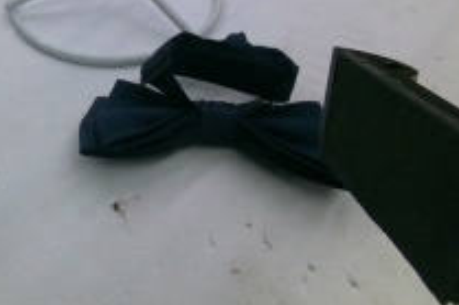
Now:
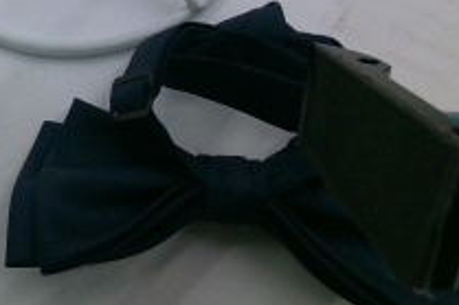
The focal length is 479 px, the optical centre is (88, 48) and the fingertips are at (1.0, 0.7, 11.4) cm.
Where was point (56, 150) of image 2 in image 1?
[106, 104]
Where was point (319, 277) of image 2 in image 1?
[280, 166]
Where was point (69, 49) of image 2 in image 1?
[111, 60]
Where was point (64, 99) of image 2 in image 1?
[110, 83]
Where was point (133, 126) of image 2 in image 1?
[155, 88]
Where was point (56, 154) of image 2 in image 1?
[106, 106]
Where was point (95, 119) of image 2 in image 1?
[131, 87]
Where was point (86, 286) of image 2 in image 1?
[127, 182]
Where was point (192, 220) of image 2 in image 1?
[194, 138]
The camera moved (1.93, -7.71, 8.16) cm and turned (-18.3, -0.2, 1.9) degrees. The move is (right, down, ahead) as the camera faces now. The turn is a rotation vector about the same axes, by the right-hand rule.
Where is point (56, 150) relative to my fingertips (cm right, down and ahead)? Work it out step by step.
Same point in image 1: (106, 104)
Lens distortion: small
Without the rotation = (106, 104) rotated by (18.3, 0.2, -1.9) degrees = (107, -51)
Disparity in y = -51 - 150 = -201 px
Pixels from centre = -51 - 48 = -99 px
Depth = (focal length * move down - pixels from centre * move ahead) / disparity = (479 * (-7.71) - (-99) * 8.16) / (-201) = (-3693.09 - (-807.84)) / (-201) = -2885.25 / (-201) = 14.4 cm
Right of the camera = (x - centre x) * depth / focal length = (56 - 88) * 14.4 / 479 = -1.0 cm
Down from the camera = (y - centre y) * depth / focal length = (150 - 48) * 14.4 / 479 = 3.1 cm
From the fingertips = (right, down, depth) - fingertips = (-1.0, 3.1, 14.4) - (1.0, 0.7, 11.4) = (-2.0, 2.4, 3.0) cm
If I closed now, would that point be between the fingertips? no
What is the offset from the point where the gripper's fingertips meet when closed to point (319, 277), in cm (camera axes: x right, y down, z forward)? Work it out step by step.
Same point in image 1: (280, 166)
Lens distortion: small
Without the rotation = (280, 166) rotated by (18.3, 0.2, -1.9) degrees = (279, 4)
Disparity in y = 4 - 277 = -273 px
Pixels from centre = 4 - 48 = -44 px
Depth = (focal length * move down - pixels from centre * move ahead) / disparity = (479 * (-7.71) - (-44) * 8.16) / (-273) = (-3693.09 - (-359.04)) / (-273) = -3334.05 / (-273) = 12.2 cm
Right of the camera = (x - centre x) * depth / focal length = (319 - 88) * 12.2 / 479 = 5.9 cm
Down from the camera = (y - centre y) * depth / focal length = (277 - 48) * 12.2 / 479 = 5.8 cm
From the fingertips = (right, down, depth) - fingertips = (5.9, 5.8, 12.2) - (1.0, 0.7, 11.4) = (4.9, 5.1, 0.8) cm
If I closed now, would that point be between the fingertips? no
